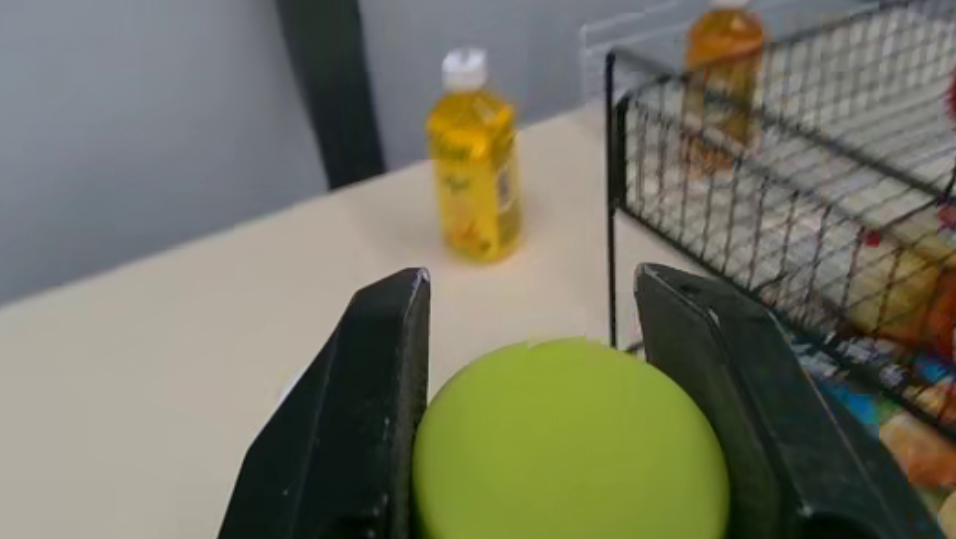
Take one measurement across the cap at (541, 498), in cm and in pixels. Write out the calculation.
Actual size ≈ 2.9 cm
Opposite edges: (414, 498), (727, 498)
Size in the image = 727 − 414 = 313 px
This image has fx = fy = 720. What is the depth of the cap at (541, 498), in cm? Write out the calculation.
Depth = focal length × actual size / size in the image = 720 × 2.9 / 313 = 6.7 cm
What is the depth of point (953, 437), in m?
0.212
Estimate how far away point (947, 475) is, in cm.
27.1
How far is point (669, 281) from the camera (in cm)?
8.7
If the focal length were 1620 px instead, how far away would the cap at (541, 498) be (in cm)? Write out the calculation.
Depth = focal length × actual size / size in the image = 1620 × 2.9 / 313 = 15.0 cm
